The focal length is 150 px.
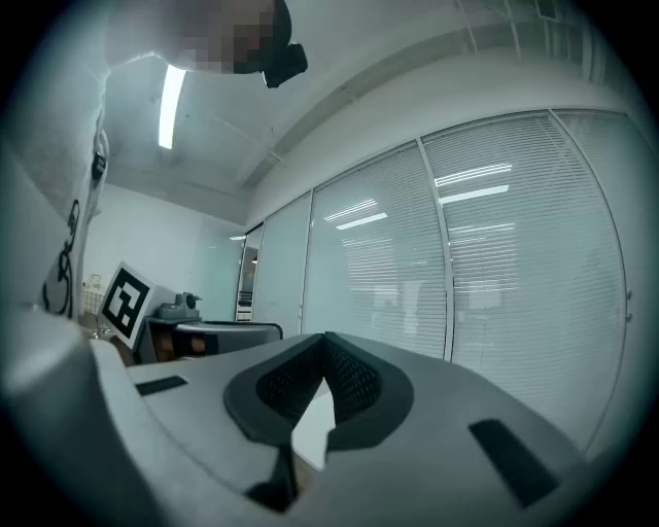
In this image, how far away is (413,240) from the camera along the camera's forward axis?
825 millimetres

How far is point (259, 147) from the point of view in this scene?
6.418 ft

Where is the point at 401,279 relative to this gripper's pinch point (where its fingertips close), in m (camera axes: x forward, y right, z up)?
(0.730, 0.408, -0.053)

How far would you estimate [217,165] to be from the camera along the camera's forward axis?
7.627 feet

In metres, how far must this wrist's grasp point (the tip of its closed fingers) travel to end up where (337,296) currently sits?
1.019

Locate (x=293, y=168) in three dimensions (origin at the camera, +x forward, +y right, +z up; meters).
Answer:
(1.925, -0.503, 1.273)

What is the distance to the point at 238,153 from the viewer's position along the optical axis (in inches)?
85.72

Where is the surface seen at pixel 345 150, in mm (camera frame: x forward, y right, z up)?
(1305, 142, 1055)

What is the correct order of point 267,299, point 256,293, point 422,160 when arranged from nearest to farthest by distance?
point 422,160 → point 267,299 → point 256,293

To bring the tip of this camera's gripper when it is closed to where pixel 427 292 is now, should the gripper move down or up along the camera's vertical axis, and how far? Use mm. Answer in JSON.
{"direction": "down", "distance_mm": 114}

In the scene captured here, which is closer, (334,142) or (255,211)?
(334,142)

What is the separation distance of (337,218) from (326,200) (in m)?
0.264

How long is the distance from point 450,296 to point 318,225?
3.689 ft

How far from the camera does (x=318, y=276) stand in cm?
126.3

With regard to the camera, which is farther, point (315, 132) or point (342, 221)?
point (315, 132)

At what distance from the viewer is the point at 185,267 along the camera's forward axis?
210.1cm

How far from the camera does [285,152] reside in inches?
87.58

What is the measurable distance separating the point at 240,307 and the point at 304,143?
9.728ft

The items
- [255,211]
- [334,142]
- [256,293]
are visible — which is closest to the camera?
[334,142]

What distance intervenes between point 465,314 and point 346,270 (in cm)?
76.1

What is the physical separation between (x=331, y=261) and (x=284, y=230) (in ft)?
2.784

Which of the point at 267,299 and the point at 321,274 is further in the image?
the point at 267,299

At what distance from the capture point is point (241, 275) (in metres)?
2.689

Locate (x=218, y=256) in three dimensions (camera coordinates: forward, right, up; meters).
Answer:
(2.505, -2.056, 0.074)

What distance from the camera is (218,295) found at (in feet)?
8.057

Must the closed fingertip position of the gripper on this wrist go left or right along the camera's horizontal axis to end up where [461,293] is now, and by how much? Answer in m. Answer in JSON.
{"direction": "right", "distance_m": 0.632}

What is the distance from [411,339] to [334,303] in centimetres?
56.9
